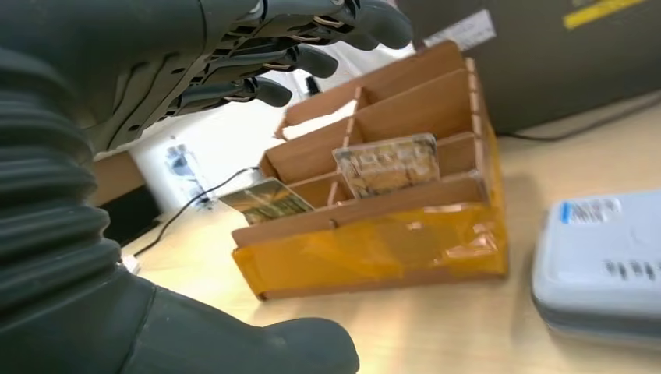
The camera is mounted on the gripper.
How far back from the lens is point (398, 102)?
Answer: The depth is 27.4 centimetres.
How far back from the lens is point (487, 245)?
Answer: The depth is 19.7 centimetres.
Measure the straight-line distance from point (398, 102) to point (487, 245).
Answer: That's roughly 13.4 centimetres.
